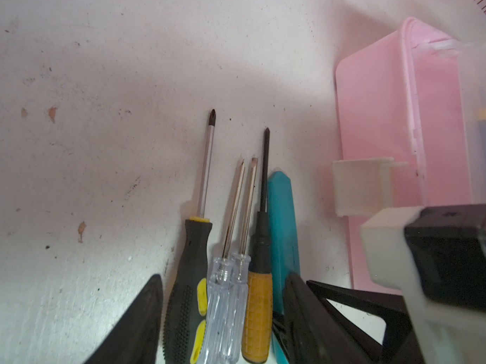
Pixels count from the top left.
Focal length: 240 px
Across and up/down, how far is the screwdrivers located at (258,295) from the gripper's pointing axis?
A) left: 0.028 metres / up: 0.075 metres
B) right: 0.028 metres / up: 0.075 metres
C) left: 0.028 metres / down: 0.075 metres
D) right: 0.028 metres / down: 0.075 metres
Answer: D
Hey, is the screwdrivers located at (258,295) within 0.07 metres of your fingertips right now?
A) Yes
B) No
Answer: B
